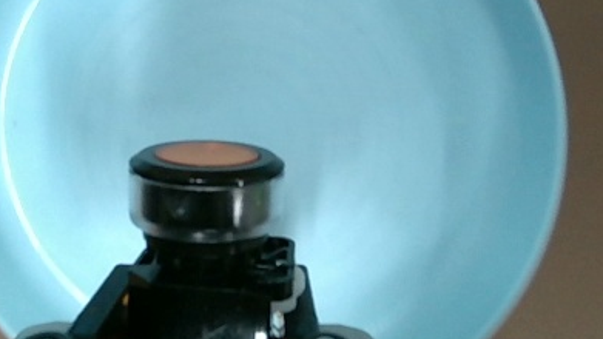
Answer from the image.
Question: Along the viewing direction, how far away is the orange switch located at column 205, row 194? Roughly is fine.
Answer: 12 cm

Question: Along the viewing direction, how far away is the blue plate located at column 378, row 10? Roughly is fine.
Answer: 18 cm

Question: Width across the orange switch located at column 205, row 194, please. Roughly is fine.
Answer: 3 cm

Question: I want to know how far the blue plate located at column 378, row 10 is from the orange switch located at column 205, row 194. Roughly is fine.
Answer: 9 cm

